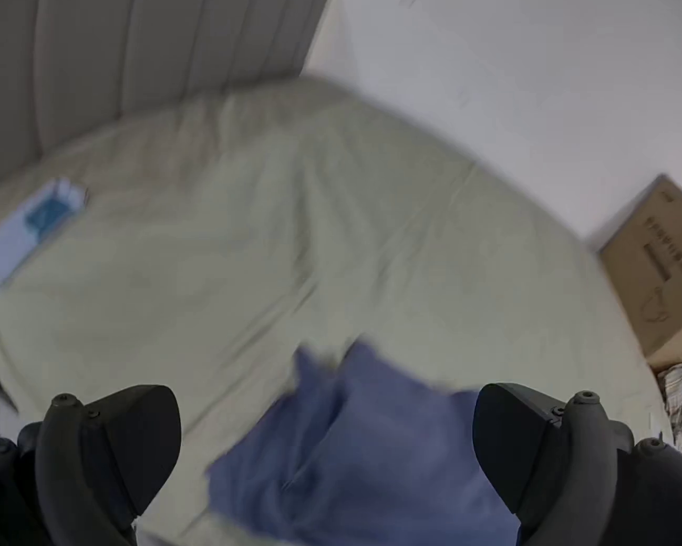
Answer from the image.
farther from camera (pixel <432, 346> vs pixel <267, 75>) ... pixel <267, 75>
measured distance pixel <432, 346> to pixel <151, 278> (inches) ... 11.9
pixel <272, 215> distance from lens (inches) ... 14.2
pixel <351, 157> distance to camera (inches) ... 21.7
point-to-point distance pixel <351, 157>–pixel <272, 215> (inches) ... 10.6
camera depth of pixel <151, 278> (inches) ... 9.5
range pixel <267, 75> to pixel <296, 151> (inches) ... 17.0
